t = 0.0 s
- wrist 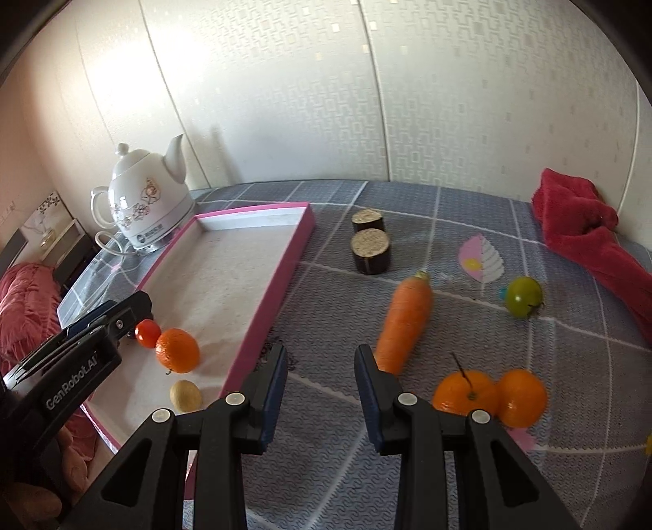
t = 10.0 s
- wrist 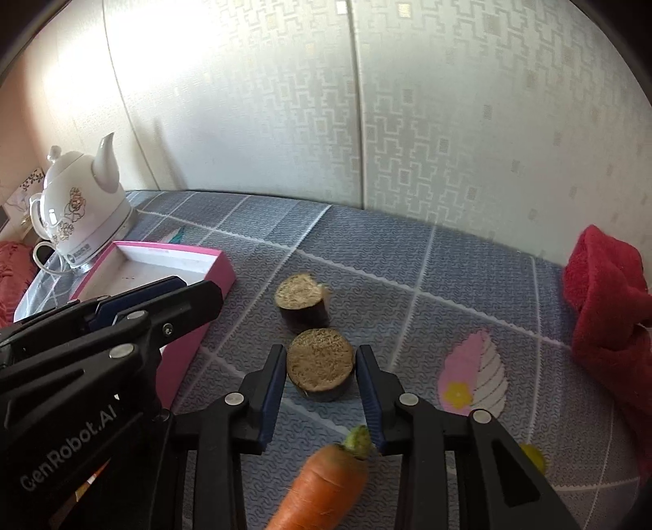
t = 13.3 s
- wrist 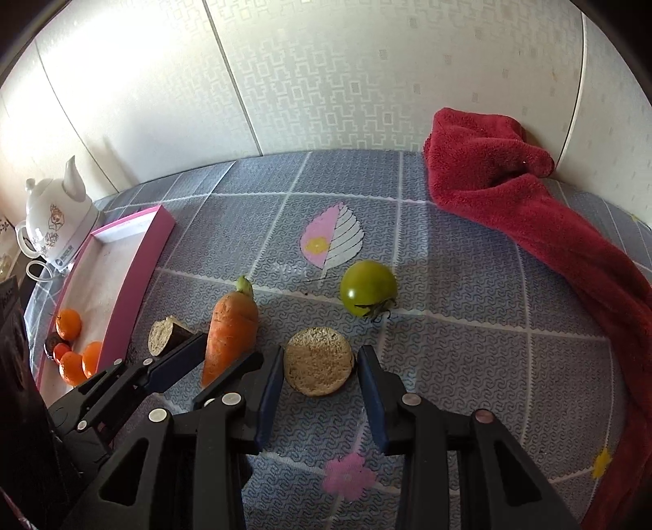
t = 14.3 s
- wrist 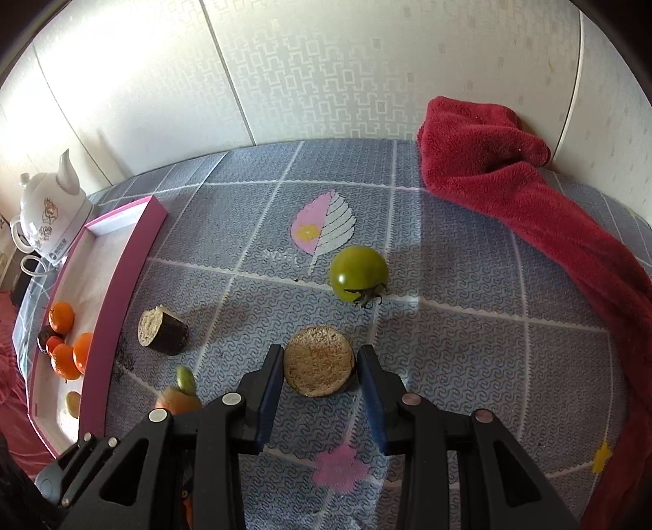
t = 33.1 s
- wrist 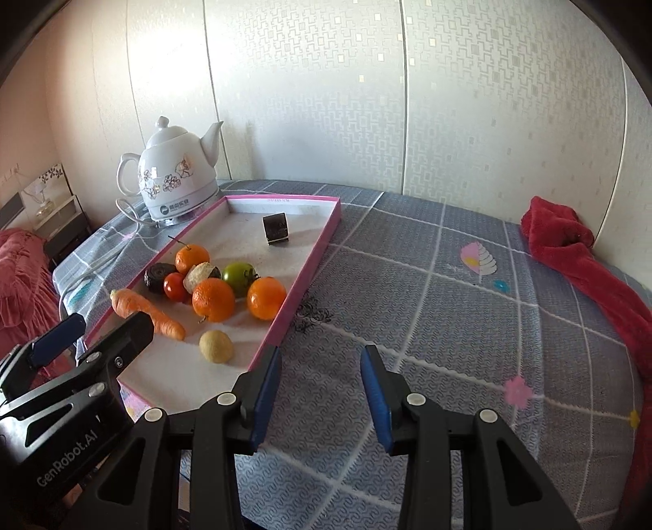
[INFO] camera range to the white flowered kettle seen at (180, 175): 336 mm.
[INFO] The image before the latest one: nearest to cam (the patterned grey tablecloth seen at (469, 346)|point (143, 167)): The patterned grey tablecloth seen at (469, 346).
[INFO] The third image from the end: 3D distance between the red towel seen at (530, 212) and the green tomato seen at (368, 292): 134 mm.
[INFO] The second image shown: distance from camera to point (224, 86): 185 mm.
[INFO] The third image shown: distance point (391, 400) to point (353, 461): 65 mm.
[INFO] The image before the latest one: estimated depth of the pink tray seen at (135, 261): 192 mm.
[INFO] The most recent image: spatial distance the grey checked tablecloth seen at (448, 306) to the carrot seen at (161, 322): 259 mm.
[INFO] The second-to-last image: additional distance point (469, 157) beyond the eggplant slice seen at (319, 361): 31 mm.
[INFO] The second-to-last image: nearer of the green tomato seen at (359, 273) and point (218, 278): The green tomato seen at (359, 273).
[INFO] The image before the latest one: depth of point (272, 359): 103 mm.
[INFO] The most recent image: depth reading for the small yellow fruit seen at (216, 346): 168 mm.
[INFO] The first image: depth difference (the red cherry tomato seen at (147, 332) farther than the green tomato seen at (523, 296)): 62 mm.
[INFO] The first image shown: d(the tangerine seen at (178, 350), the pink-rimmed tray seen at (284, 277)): 111 mm.
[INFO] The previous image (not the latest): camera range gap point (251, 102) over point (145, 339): 91 mm.
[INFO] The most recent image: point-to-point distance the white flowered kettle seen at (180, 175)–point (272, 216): 212 mm.
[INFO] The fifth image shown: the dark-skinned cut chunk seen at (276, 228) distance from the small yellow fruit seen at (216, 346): 151 mm.
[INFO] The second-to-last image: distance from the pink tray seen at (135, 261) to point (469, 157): 298 mm.
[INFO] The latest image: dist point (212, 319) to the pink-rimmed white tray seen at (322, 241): 133 mm.
